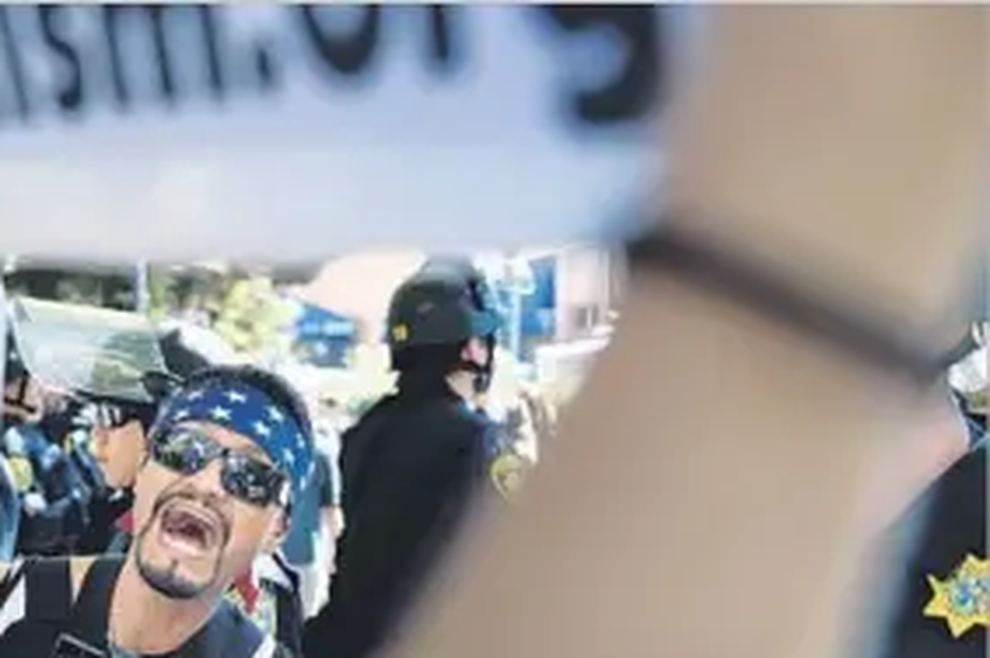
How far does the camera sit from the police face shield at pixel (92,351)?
approx. 10.7 ft
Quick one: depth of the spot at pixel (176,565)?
approx. 10.5 ft
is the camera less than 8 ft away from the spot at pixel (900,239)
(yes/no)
yes
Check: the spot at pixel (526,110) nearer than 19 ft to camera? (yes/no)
yes
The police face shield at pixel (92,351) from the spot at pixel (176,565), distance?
approx. 0.8 ft
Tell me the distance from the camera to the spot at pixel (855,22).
approx. 5.5 ft
